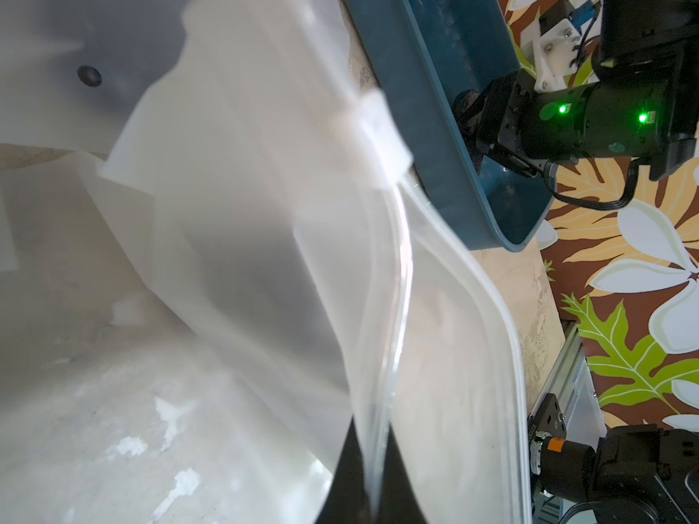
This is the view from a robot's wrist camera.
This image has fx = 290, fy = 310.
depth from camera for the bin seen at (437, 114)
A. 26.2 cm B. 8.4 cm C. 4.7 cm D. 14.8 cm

A

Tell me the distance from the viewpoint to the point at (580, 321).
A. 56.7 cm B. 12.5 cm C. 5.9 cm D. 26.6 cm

A

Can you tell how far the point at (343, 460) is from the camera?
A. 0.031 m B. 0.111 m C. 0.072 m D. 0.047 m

C

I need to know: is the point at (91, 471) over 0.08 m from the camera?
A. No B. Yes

B

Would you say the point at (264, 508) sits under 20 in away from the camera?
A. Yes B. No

A

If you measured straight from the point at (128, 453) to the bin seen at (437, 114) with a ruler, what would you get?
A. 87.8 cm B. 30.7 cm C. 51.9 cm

B

